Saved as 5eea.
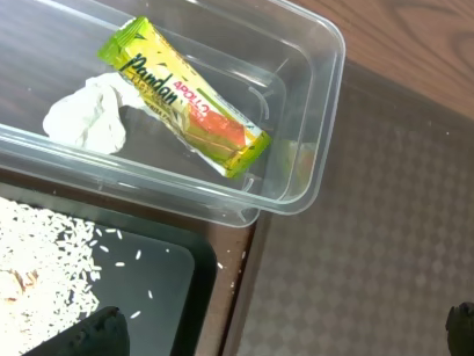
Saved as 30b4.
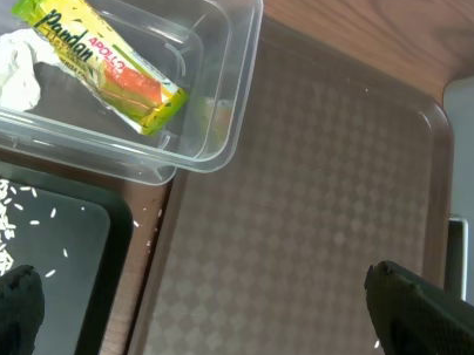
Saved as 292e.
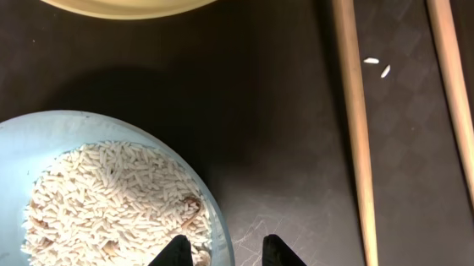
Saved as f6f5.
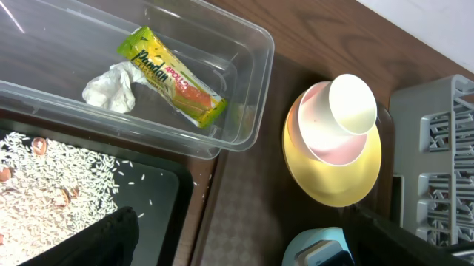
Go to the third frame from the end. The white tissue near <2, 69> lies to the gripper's left.
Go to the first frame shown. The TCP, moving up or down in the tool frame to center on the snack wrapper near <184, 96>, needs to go one centimetre up.
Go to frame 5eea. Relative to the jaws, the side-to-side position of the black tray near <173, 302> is eight centimetres to the left.
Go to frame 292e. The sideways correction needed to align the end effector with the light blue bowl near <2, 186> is ten centimetres to the left.
